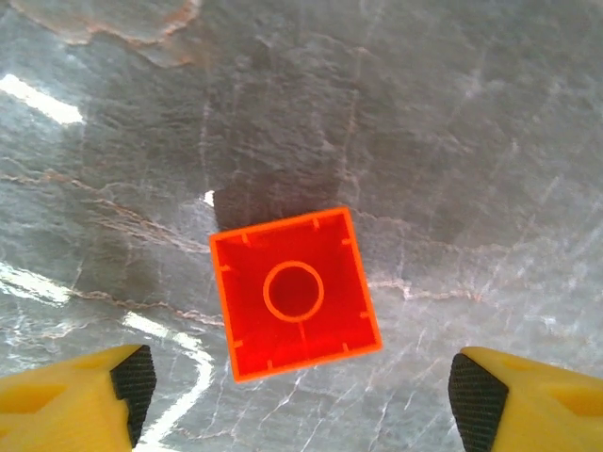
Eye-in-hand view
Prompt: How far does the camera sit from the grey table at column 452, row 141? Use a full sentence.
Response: The estimated depth of the grey table at column 452, row 141 from the camera is 8.9 centimeters.

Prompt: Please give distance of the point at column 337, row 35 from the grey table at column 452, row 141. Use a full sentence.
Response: Between the point at column 337, row 35 and the grey table at column 452, row 141, the distance is 3.8 centimeters.

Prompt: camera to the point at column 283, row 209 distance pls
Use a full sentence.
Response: The camera's distance to the point at column 283, row 209 comes out to 9.2 centimeters.

